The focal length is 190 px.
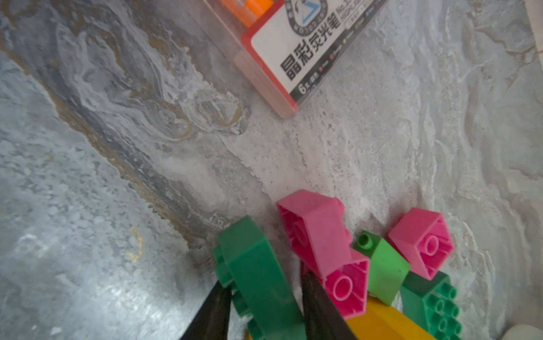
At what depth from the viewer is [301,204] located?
0.323ft

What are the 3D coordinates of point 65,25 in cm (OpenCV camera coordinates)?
(-8.1, -5.7, 7.7)

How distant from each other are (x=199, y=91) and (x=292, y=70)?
47mm

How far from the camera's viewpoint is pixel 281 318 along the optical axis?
0.282 ft

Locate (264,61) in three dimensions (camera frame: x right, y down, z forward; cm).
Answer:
(-0.1, -4.9, 8.7)

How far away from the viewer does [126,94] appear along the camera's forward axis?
0.085 metres

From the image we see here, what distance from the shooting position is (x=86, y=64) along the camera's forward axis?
80mm

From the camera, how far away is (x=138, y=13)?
3.32 inches

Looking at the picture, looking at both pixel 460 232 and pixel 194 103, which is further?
pixel 460 232

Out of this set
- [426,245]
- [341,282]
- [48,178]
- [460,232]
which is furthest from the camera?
[460,232]

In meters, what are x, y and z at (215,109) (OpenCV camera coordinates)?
(-0.026, -0.032, 0.098)

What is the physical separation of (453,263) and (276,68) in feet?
0.761

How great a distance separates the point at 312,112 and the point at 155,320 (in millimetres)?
136

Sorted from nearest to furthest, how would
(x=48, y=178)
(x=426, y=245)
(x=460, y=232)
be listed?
(x=48, y=178), (x=426, y=245), (x=460, y=232)

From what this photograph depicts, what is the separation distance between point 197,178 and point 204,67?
0.170 feet

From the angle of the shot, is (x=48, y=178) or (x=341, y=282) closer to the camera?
(x=48, y=178)

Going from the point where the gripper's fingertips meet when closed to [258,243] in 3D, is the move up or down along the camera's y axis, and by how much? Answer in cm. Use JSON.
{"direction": "up", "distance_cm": 2.3}

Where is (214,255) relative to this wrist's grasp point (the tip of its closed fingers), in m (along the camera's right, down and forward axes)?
(-0.025, -0.013, 0.002)

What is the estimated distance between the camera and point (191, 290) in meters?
0.101

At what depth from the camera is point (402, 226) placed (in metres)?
0.139

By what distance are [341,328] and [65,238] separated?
0.114 metres

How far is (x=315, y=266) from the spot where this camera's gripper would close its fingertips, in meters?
0.027

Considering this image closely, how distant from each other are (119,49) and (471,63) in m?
0.260

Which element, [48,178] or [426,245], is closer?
[48,178]

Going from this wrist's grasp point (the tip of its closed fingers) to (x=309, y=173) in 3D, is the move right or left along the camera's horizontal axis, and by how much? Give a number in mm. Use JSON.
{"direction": "right", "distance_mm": 28}

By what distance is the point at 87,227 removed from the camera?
0.275 ft

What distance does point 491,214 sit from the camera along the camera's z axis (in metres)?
0.196
